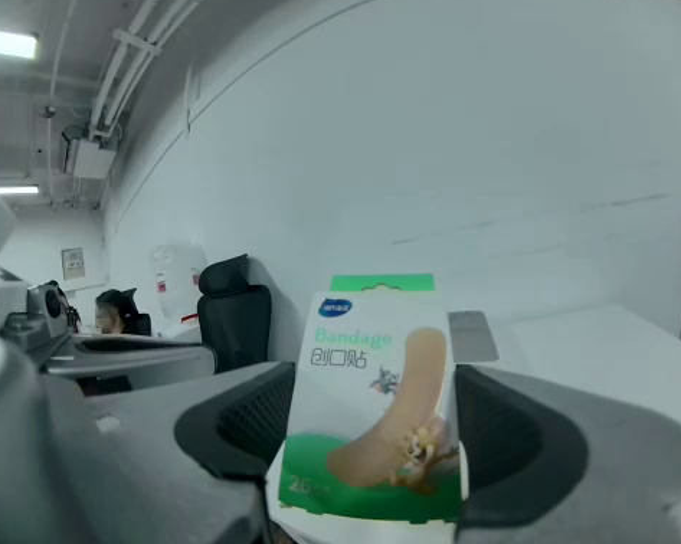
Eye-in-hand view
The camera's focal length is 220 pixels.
By my estimate, the spot at x=448, y=218 is 60 cm from the camera.
The spot at x=531, y=92 lies at roughly 39 cm from the camera.
From the lens, the spot at x=223, y=277 is about 99 cm away.
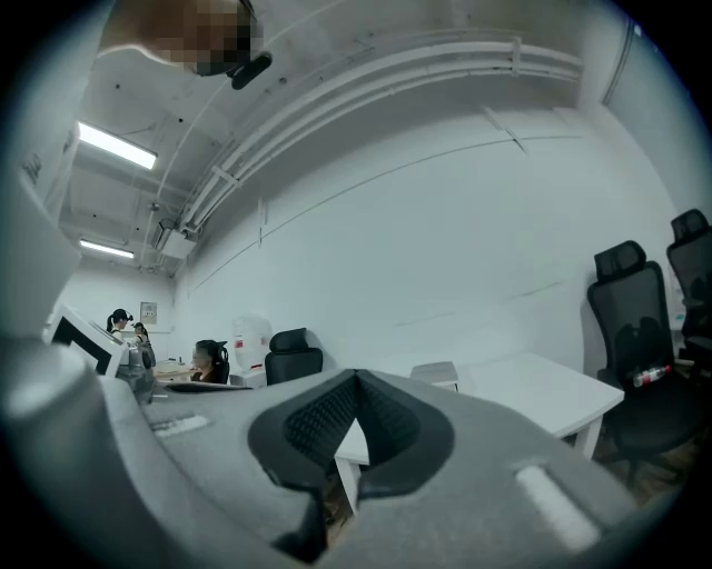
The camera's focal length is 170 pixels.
By my estimate, the spot at x=422, y=236 is 100 cm from the camera.
The spot at x=307, y=158 lies at roughly 165 cm from the camera.
From the lens, the spot at x=303, y=307 is about 125 cm away.
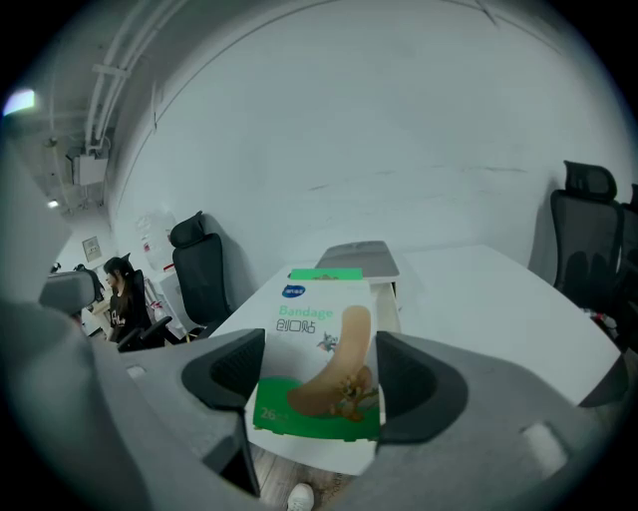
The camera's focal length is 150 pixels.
By my estimate, the spot at x=424, y=231 is 52 cm from the camera.
The spot at x=244, y=325 lies at roughly 35 cm from the camera.
From the lens, the spot at x=286, y=305 is about 10 cm away.
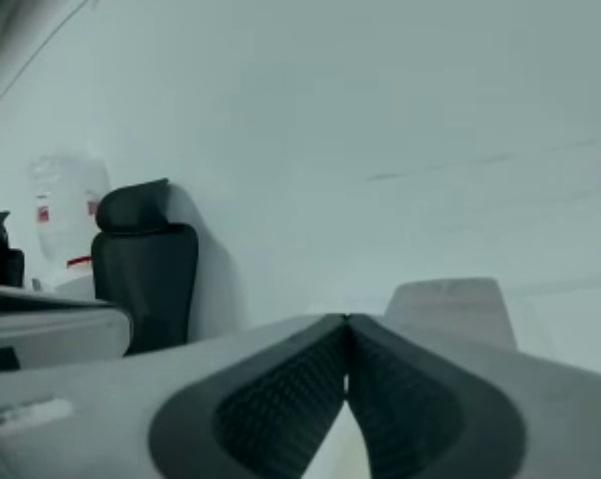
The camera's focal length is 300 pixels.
By my estimate, the spot at x=494, y=27 is 48 cm from the camera.
The spot at x=168, y=83 lies at roughly 93 cm from the camera.
From the lens, the spot at x=597, y=310 is about 43 cm away.
